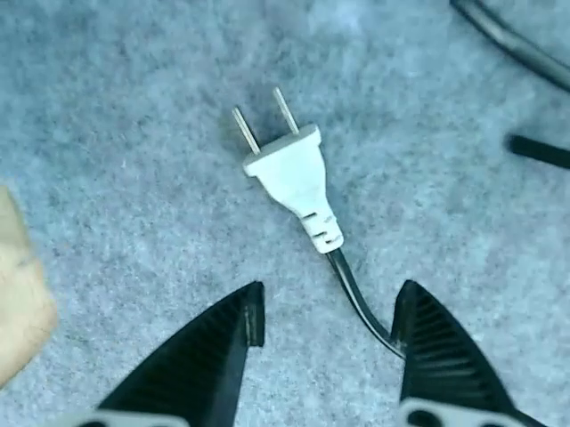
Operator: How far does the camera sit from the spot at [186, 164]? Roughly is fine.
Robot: 14 cm
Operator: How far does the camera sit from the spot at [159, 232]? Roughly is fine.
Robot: 15 cm
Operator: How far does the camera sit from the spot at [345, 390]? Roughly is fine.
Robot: 18 cm
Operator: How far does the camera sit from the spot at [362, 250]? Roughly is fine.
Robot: 15 cm
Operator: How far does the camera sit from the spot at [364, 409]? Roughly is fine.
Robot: 18 cm
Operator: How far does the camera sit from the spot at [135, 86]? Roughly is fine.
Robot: 13 cm
